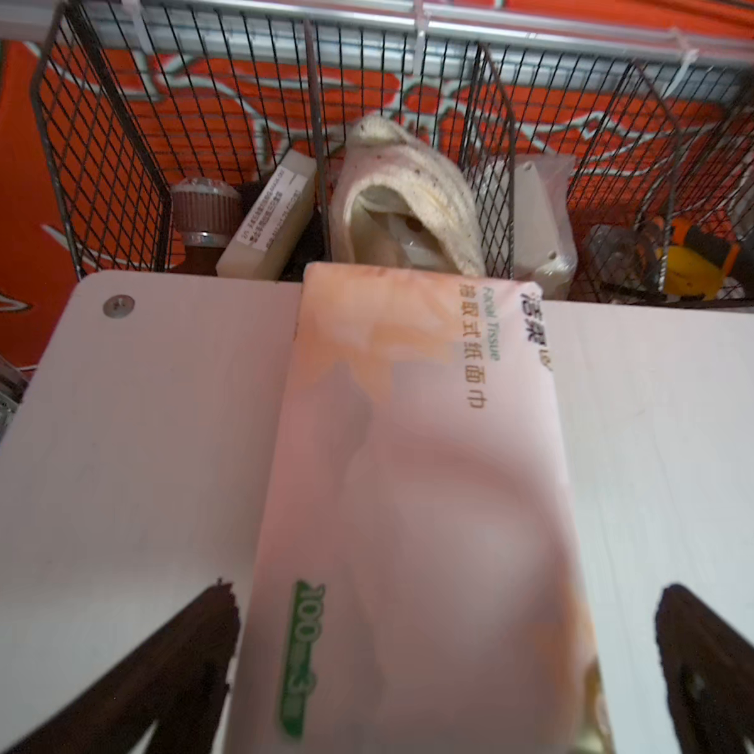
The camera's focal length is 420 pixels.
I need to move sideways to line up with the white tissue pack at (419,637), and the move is 0.2 in to the left.
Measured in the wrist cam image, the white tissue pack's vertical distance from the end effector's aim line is 0.3 in down.
